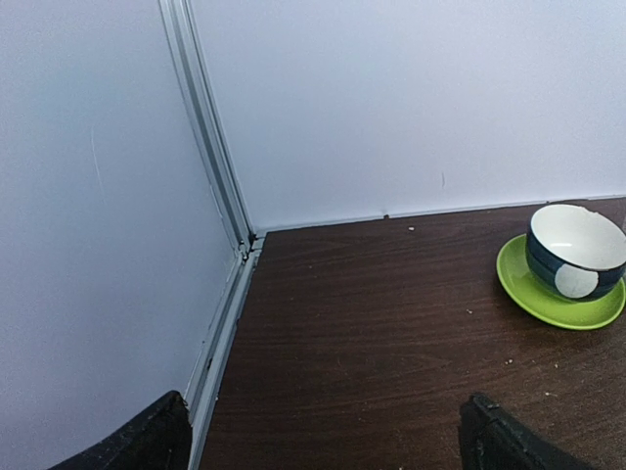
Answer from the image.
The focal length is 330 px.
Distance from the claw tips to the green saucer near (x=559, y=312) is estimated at two hundred seventy-seven millimetres.
